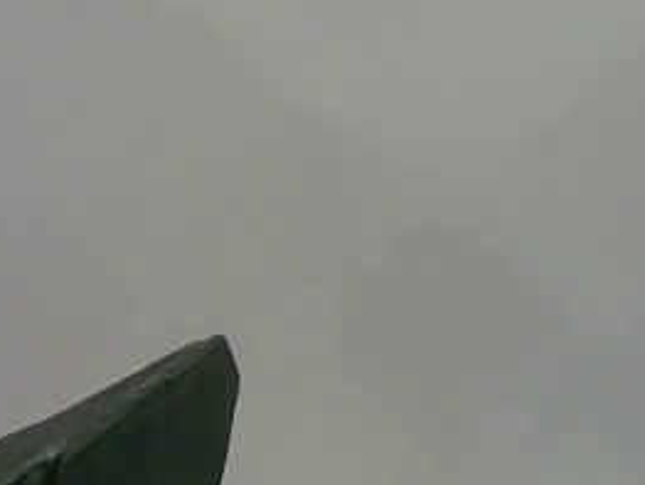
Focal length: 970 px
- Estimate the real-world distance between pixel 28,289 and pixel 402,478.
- around 29.4 cm
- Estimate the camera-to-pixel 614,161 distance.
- around 60.1 cm
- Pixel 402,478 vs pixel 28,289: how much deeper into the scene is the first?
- around 10.9 cm
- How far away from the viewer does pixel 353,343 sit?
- around 65.3 cm
